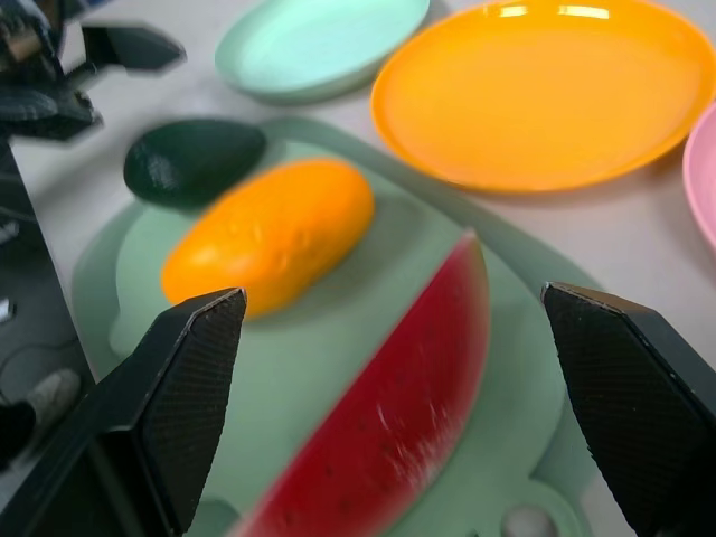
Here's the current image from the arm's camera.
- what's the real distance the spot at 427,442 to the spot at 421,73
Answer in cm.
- 25.4 cm
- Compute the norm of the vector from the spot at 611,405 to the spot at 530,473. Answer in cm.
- 9.6 cm
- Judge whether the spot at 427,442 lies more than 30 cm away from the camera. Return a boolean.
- False
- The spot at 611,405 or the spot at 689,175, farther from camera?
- The spot at 689,175
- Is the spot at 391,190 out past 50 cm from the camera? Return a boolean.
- False
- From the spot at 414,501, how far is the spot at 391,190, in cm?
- 16.1 cm
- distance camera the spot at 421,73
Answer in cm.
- 30.5 cm
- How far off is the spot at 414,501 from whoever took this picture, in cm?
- 15.3 cm
